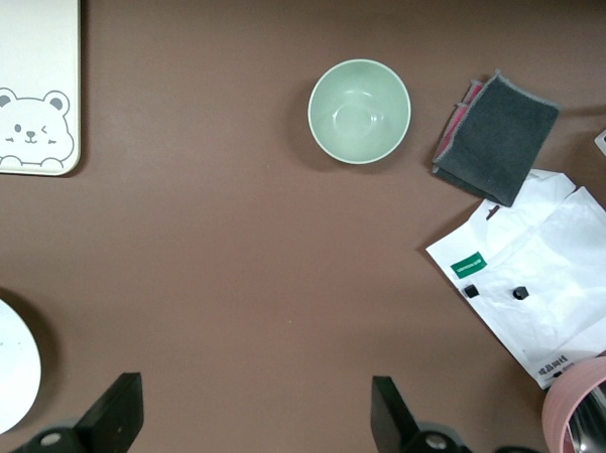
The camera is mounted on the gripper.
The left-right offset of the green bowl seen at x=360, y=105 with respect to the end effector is 10.9 cm right.
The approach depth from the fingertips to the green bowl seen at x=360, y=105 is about 35.6 cm.
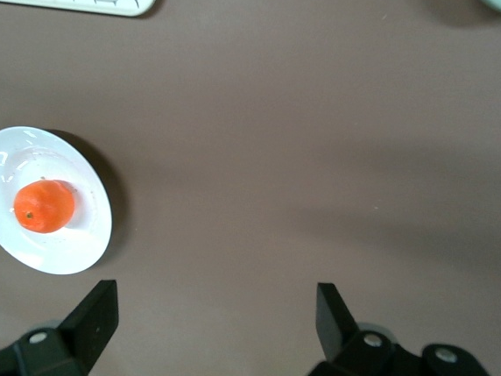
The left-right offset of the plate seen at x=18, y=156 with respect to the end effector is 30.6 cm left.
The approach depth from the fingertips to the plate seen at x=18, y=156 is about 32.6 cm.
